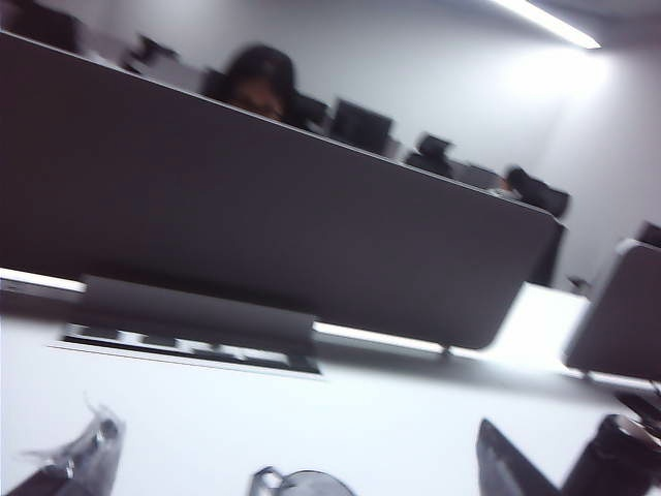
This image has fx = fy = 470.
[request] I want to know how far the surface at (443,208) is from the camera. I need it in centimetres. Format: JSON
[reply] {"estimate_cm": 81}
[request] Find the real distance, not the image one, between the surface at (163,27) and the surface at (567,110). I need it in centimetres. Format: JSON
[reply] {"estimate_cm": 311}
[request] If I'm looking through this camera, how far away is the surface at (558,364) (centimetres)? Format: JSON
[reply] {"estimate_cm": 113}
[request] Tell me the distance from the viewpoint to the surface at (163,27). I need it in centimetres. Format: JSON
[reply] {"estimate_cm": 330}
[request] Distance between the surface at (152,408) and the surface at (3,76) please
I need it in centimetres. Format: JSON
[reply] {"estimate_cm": 45}
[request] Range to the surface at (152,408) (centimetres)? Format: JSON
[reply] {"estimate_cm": 55}
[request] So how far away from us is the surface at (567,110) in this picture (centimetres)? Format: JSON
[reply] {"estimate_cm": 376}
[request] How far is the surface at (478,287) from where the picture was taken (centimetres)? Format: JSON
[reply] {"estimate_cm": 90}
